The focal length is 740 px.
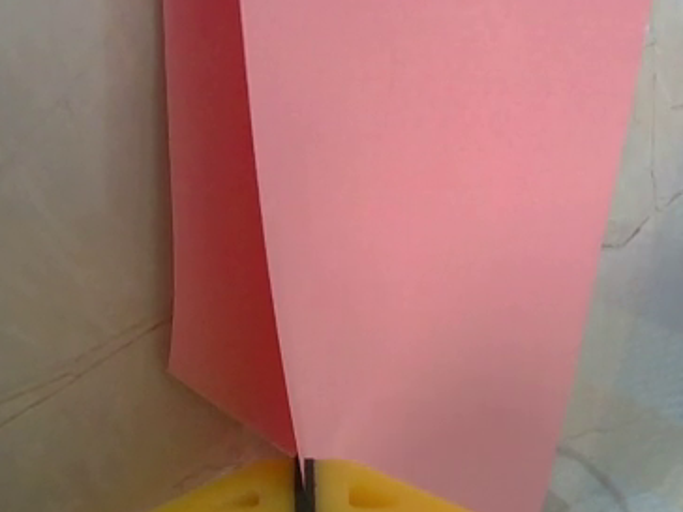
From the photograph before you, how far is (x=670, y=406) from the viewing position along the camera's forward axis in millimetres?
276

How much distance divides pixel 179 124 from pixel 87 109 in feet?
0.033

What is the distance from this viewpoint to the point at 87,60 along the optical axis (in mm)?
66

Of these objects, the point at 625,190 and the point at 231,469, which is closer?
the point at 231,469

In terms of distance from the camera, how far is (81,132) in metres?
0.068

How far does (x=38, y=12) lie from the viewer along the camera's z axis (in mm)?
61

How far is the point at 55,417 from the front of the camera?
0.253 feet

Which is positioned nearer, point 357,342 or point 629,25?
point 357,342

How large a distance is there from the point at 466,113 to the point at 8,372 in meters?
0.074

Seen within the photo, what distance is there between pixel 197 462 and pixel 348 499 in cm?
2.5

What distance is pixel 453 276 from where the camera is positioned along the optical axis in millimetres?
125

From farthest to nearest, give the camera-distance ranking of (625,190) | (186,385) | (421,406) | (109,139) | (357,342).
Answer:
(625,190) → (421,406) → (357,342) → (186,385) → (109,139)

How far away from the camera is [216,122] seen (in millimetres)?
77

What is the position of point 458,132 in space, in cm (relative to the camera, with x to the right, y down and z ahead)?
(1.8, -1.9, 11.2)

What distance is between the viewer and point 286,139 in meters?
0.087

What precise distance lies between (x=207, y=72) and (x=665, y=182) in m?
0.151

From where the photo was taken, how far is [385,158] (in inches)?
4.00

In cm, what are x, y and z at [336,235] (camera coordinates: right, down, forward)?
(-0.1, -0.3, 9.9)

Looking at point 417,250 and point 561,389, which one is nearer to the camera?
point 417,250

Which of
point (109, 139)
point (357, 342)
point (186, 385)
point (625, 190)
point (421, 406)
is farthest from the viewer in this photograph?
point (625, 190)

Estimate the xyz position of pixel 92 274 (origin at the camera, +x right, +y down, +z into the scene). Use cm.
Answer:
(-2.5, 0.2, 7.4)

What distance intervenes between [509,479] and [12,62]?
0.487ft

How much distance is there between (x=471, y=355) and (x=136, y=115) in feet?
0.285
